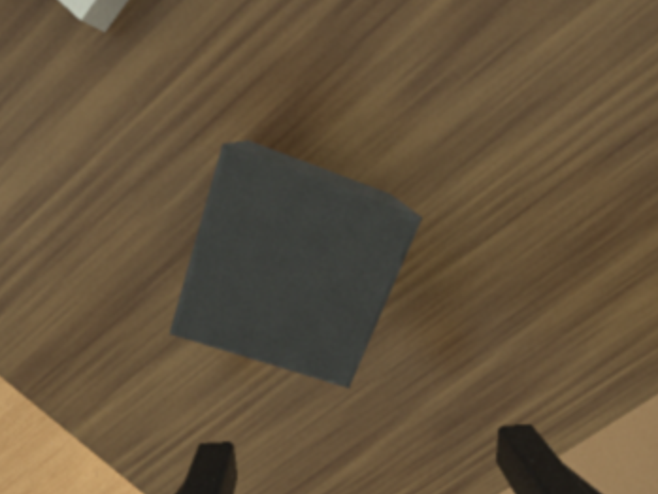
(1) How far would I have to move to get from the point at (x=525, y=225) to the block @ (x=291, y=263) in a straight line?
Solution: Approx. 7.3 cm.
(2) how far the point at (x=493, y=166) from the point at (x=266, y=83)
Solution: Approx. 6.1 cm.
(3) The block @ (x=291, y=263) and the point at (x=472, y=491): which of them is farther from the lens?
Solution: The point at (x=472, y=491).
